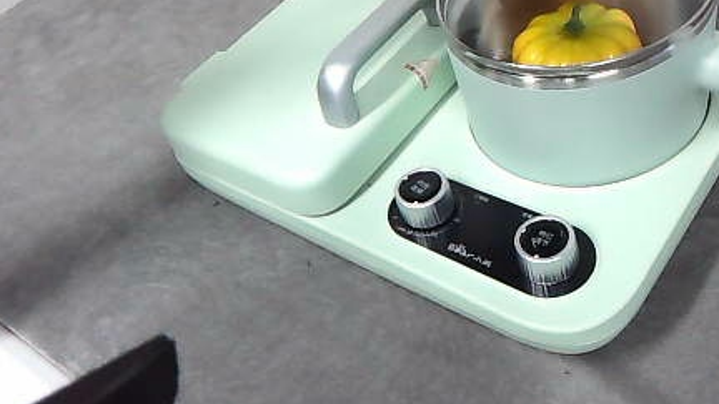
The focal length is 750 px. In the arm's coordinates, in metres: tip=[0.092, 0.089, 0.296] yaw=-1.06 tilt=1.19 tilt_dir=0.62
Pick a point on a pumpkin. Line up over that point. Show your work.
Pumpkin: pixel (573, 35)
Where the gripper would land: below the image
Gap right in the image ≈ 0.032 m
Gap up in the image ≈ 0.315 m
Image right, in the arm's axes = (cos(yaw), sin(yaw)) = (cos(-1.06), sin(-1.06)) = (0.489, -0.872)
Image up, in the arm's axes = (-sin(yaw), cos(yaw)) = (0.872, 0.489)
Move = gap right × image right + gap up × image up = 0.032 × (0.489, -0.872) + 0.315 × (0.872, 0.489) = (0.290, 0.126) m
New position = tip + move = (0.092, 0.089) + (0.290, 0.126) = (0.382, 0.215) m
Length of the move = √(0.290² + 0.126²) = 0.316 m
Already lined up (within 0.02 m)? 0.316 ≥ 0.02, so no
